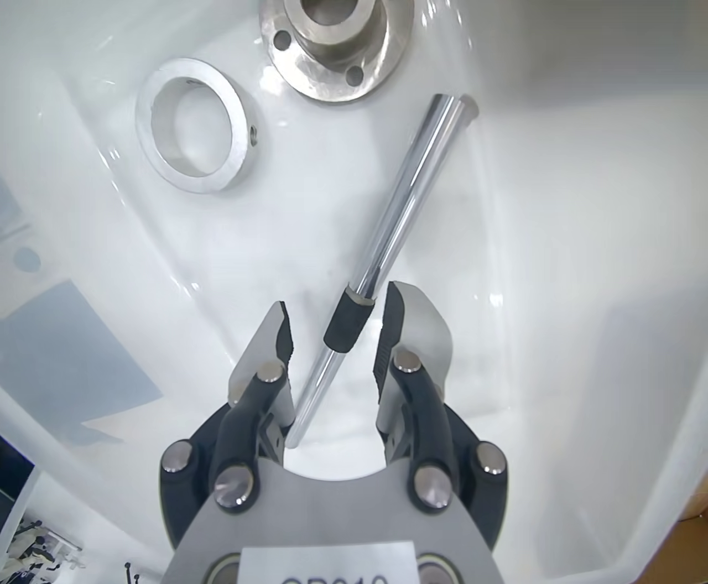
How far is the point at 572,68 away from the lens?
0.099m

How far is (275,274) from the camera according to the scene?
158mm

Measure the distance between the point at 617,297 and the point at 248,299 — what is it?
22.3 cm

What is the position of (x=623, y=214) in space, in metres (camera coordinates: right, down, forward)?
(0.143, -0.040, 0.123)

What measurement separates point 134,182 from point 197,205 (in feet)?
0.120

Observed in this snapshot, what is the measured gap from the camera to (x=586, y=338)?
158mm

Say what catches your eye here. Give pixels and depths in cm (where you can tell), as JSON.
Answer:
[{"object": "steel flange", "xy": [337, 51], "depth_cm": 10.1}, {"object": "aluminium ring", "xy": [194, 133]}, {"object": "chrome rod", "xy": [411, 188], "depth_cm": 12.4}, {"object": "black sleeve", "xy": [349, 322], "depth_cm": 15.1}, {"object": "clear plastic tray", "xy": [554, 220]}]

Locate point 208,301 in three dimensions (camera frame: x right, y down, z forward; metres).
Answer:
(-0.088, 0.007, 0.171)

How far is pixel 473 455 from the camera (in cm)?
6.8

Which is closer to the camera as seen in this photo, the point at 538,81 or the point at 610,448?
the point at 538,81

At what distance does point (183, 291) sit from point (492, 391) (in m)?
0.221

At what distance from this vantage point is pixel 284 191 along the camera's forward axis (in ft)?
0.445

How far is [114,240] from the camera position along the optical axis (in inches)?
6.12

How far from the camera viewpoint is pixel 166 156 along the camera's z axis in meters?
0.128

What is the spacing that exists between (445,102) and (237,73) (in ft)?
0.306

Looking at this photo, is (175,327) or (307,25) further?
(175,327)

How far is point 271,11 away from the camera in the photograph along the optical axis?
100mm

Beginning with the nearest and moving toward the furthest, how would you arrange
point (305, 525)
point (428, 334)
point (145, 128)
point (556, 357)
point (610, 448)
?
point (305, 525)
point (428, 334)
point (145, 128)
point (556, 357)
point (610, 448)
